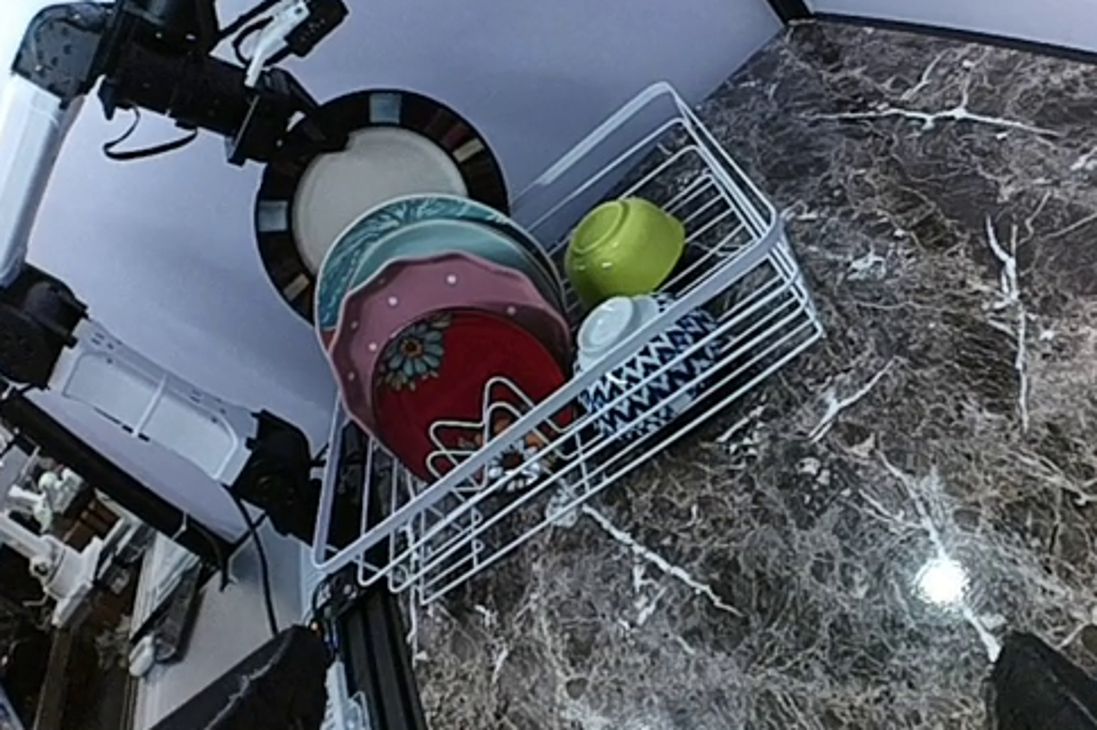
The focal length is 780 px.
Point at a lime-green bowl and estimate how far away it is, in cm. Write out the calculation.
Position in the image: (624, 248)
Endpoints: (566, 261), (683, 235)
Apparent size = √((683 - 566)² + (261 - 235)²) = 120 px
True size ≈ 10.1 cm
Depth = focal length × true size / apparent size = 780 × 10.1 / 120 = 65.7 cm
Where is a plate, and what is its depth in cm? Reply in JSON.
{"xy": [372, 146], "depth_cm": 62.0}
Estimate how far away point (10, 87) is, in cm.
42.1
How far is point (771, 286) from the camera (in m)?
0.58
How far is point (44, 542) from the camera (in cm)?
110.3
